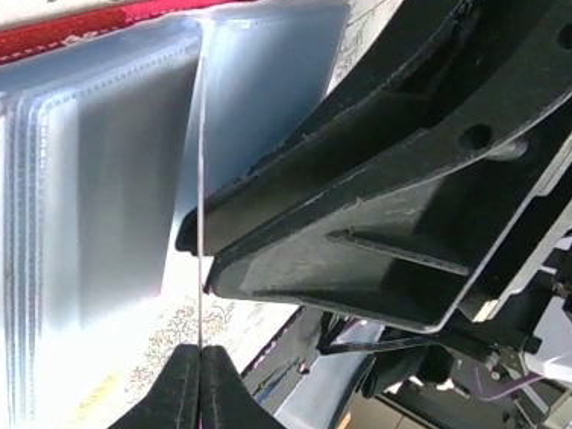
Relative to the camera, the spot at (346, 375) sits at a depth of 860 mm.
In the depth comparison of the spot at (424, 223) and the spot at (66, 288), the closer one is the spot at (66, 288).
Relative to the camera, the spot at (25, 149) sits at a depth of 112 mm.
